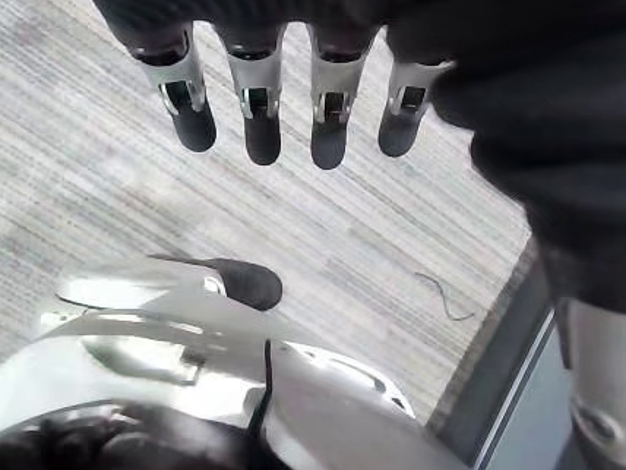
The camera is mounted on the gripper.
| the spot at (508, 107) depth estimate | 6.1 cm |
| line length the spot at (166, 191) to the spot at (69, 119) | 13.6 cm |
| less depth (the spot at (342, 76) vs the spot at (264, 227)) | the spot at (342, 76) |
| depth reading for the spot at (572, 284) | 7.5 cm |
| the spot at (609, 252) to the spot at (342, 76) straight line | 10.0 cm |
